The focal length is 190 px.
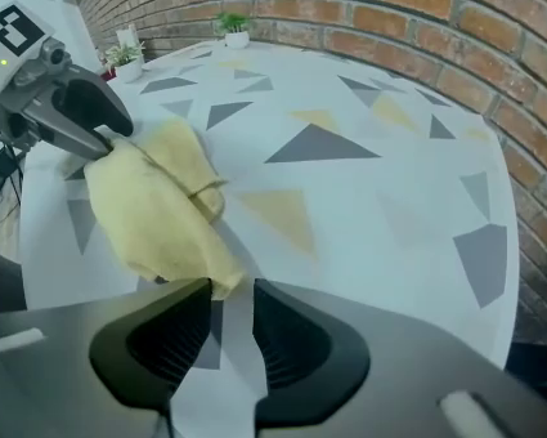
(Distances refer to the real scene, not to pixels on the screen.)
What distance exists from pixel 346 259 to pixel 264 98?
0.219m

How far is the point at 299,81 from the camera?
258 mm

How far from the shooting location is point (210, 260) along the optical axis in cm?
11.3

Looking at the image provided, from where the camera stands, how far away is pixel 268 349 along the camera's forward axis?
0.335 ft

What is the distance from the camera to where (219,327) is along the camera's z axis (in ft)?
0.343

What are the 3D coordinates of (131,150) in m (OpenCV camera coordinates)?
(-0.127, -0.060, 0.136)

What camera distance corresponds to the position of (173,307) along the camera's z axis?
0.230 ft

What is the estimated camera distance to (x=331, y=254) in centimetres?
13.1

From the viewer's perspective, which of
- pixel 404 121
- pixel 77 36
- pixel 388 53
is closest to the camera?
pixel 404 121

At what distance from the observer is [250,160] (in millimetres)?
169

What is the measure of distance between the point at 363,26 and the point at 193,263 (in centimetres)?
46.9

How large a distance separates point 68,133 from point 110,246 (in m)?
0.119

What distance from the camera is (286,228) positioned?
0.138 metres

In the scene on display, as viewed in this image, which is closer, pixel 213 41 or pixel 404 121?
pixel 404 121

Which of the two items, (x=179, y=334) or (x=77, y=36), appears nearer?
(x=179, y=334)

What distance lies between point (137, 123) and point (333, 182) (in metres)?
0.260

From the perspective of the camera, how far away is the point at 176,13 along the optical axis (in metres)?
0.400

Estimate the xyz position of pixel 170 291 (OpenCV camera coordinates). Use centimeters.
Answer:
(-4.7, 3.7, 8.3)

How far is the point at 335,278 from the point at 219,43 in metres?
0.650

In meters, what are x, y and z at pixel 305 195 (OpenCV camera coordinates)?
(0.025, -0.018, 0.153)

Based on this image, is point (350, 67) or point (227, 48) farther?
point (227, 48)

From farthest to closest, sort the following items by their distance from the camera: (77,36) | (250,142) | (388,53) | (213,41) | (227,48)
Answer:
(77,36) > (213,41) > (227,48) > (388,53) > (250,142)

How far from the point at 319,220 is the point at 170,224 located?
0.104 m
